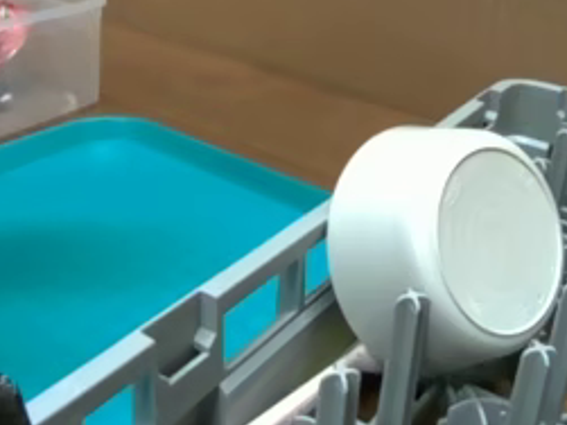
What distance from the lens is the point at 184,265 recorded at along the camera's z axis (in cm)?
45.9

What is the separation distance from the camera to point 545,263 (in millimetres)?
325

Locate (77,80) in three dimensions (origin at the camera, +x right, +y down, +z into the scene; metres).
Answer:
(-0.174, -0.115, 0.646)

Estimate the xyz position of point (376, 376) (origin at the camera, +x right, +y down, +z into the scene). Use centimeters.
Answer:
(4.4, 7.6, 34.6)

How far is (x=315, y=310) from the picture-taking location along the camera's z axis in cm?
32.8

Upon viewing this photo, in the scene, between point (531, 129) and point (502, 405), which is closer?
point (502, 405)

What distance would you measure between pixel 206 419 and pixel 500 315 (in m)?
0.125

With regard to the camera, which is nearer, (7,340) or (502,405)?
(502,405)

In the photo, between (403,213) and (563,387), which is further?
(563,387)

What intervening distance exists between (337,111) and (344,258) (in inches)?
15.90

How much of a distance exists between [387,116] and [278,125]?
0.352ft

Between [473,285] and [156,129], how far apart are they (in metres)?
0.365

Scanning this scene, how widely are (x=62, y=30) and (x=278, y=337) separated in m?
0.392

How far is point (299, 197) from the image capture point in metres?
0.524

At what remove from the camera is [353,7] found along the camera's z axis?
706 millimetres

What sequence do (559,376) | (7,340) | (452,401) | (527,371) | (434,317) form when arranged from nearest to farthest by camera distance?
(527,371) < (434,317) < (559,376) < (452,401) < (7,340)

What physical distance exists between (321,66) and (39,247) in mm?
386

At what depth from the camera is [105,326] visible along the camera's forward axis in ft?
1.333

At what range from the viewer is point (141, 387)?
0.255 metres

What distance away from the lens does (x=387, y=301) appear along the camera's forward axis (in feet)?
0.983

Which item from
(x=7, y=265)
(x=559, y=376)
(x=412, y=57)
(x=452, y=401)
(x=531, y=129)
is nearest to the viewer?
(x=559, y=376)

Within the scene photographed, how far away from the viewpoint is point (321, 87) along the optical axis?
2.488ft

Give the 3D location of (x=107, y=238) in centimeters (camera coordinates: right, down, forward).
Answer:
(-10.9, 1.5, 48.4)
